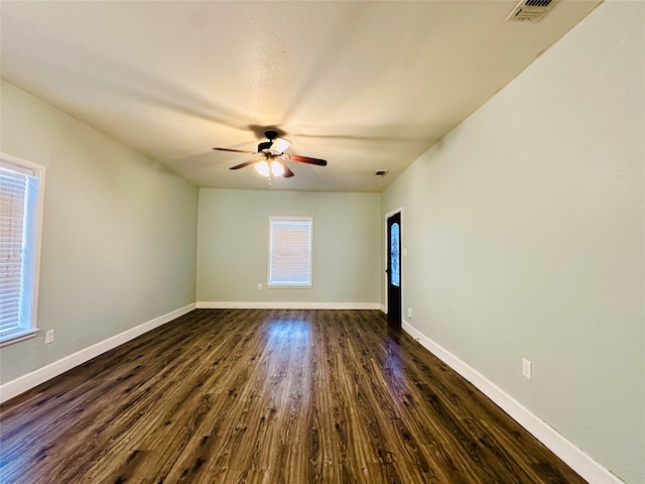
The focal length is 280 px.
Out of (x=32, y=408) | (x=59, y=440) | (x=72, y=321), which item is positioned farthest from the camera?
(x=72, y=321)

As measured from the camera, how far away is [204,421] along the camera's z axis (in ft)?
6.41

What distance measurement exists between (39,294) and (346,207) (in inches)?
194

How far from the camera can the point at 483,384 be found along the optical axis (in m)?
2.40

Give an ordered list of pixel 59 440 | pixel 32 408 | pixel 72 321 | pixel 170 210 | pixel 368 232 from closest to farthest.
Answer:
pixel 59 440
pixel 32 408
pixel 72 321
pixel 170 210
pixel 368 232

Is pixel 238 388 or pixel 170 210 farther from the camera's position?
pixel 170 210

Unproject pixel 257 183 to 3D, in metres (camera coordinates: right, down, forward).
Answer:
(-1.26, -1.14, 5.42)

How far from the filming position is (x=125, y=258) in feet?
12.0

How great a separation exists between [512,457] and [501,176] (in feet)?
6.27

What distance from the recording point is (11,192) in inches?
90.4

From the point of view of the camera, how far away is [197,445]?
1.72 meters

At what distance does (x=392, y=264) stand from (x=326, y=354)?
2.57 m

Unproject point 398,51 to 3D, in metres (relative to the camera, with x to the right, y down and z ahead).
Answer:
(0.51, -1.27, 1.86)

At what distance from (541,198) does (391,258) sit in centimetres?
358

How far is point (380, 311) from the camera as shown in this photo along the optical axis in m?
5.89

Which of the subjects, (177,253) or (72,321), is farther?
(177,253)

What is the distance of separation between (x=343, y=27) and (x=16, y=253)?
3110mm

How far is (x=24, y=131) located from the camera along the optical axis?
2344mm

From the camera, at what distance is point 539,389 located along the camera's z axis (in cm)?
182

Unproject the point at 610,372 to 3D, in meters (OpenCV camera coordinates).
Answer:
(1.44, 0.65, 1.40)

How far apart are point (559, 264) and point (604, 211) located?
1.27 feet

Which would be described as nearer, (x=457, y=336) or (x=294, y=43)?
(x=294, y=43)

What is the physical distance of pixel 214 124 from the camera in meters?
2.94
